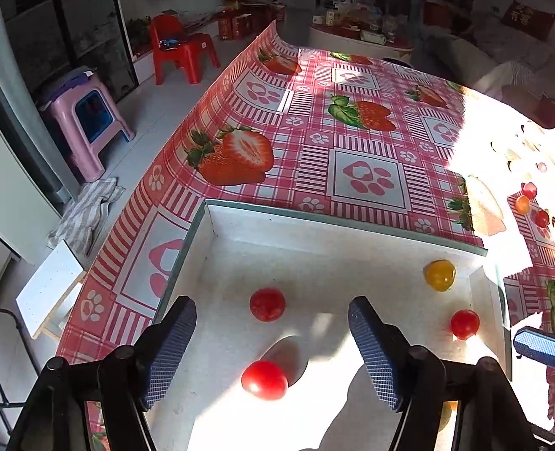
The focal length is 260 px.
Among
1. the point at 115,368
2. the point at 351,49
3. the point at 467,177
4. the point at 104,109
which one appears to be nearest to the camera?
the point at 115,368

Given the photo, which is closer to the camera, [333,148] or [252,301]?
[252,301]

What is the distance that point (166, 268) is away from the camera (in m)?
0.161

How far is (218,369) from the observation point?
0.129m

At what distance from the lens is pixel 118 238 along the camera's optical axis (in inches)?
5.18

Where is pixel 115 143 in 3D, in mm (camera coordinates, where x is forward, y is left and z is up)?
(1183, 886, 456)

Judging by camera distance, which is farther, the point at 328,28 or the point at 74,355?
the point at 328,28

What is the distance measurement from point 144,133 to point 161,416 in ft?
4.725

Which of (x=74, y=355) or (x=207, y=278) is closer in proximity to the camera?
(x=74, y=355)

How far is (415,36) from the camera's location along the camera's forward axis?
1.464m

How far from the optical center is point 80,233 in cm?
86.0

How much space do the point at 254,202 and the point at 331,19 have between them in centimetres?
184.9

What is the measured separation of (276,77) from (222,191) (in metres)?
0.236

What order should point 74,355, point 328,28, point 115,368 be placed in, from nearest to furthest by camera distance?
point 115,368
point 74,355
point 328,28

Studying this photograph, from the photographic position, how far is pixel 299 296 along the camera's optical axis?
158mm

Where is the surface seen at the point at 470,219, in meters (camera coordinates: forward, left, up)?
(0.201, -0.186, 0.007)

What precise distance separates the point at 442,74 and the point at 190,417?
2.344 metres

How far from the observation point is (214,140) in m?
0.227

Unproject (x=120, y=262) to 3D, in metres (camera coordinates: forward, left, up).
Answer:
(0.136, 0.095, -0.022)

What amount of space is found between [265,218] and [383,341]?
0.340 feet

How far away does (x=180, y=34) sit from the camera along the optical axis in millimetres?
1464

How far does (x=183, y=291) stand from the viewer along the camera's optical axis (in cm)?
14.2

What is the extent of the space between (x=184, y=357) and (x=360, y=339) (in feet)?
0.331
